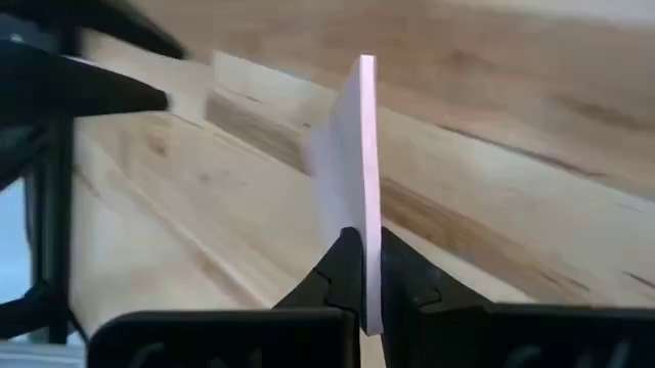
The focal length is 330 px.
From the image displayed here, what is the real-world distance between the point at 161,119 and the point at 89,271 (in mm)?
240

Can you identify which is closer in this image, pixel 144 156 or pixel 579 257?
pixel 579 257

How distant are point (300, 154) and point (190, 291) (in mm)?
148

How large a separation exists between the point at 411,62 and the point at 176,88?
168 mm

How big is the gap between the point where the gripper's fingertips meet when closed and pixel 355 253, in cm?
2.5

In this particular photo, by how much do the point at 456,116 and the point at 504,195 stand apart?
3.3 cm

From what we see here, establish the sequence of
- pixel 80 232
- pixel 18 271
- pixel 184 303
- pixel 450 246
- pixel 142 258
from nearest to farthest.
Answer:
pixel 450 246 → pixel 184 303 → pixel 142 258 → pixel 80 232 → pixel 18 271

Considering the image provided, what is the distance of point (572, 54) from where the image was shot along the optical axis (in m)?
0.099

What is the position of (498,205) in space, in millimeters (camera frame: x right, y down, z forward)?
(58, 8, 115)

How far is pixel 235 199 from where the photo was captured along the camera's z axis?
0.654ft

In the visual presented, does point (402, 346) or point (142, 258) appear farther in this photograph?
point (142, 258)

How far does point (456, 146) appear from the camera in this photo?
12.2cm

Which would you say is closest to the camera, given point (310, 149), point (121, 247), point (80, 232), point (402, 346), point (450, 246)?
point (402, 346)

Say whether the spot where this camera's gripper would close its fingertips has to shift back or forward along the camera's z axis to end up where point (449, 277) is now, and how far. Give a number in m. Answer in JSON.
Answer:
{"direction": "back", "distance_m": 0.038}

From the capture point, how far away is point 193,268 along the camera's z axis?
235mm

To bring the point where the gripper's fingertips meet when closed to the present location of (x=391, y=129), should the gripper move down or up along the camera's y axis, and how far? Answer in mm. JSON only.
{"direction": "up", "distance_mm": 41}

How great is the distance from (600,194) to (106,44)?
0.351 metres

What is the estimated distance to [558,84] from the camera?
10.2 centimetres

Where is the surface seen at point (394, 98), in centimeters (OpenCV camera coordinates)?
(2.4, -3.5, 13.4)

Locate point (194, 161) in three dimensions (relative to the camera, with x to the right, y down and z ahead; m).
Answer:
(-0.092, -0.016, 0.220)

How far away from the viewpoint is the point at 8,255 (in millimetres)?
407

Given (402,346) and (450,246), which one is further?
(450,246)

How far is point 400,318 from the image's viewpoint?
6.9cm

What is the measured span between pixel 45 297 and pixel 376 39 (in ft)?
1.635

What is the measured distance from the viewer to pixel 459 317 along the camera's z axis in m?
0.046

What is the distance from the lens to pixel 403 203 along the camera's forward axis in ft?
0.448

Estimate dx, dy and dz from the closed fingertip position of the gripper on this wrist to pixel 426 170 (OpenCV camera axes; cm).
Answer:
(2.5, -2.4, 2.0)
